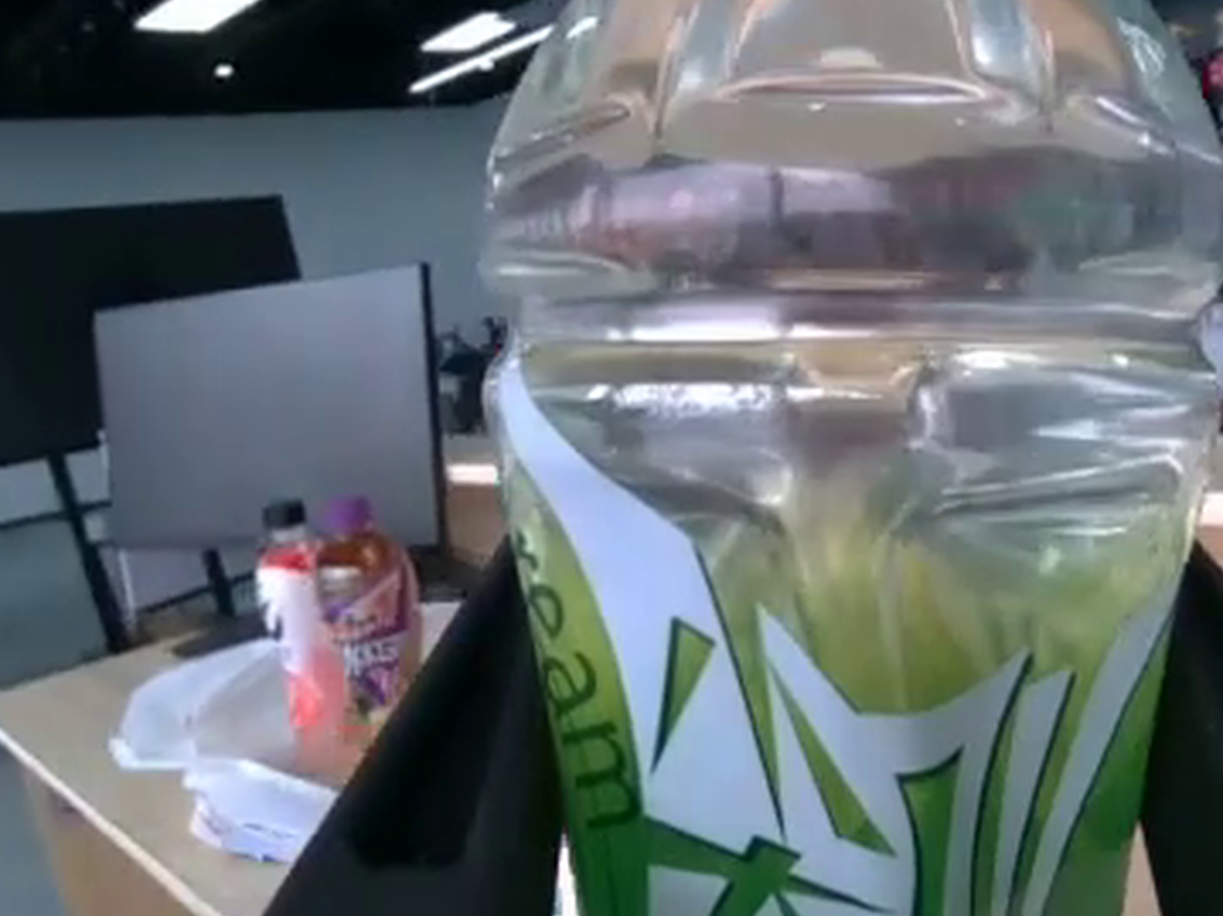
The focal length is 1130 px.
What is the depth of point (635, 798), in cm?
9.4
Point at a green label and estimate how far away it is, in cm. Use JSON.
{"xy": [853, 696], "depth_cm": 8.6}
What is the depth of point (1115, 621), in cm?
9.0
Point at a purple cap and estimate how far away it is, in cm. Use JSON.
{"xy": [345, 519], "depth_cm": 74.0}
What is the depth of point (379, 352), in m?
1.176
